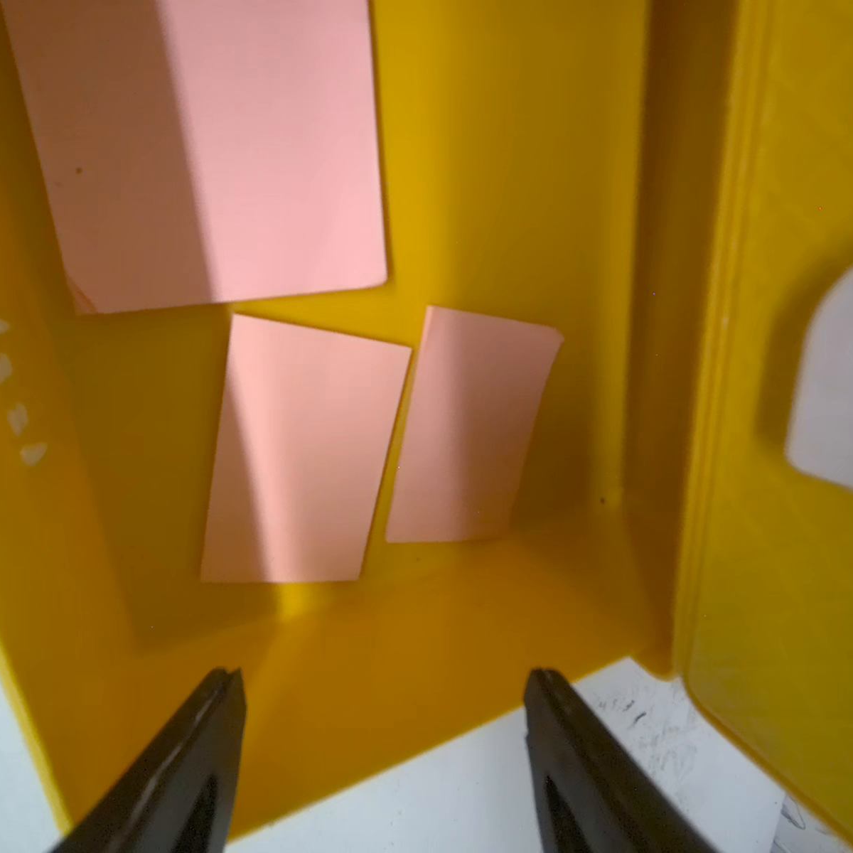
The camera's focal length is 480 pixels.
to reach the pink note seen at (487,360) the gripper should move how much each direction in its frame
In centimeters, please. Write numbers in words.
Four centimetres right, three centimetres up and ten centimetres forward.
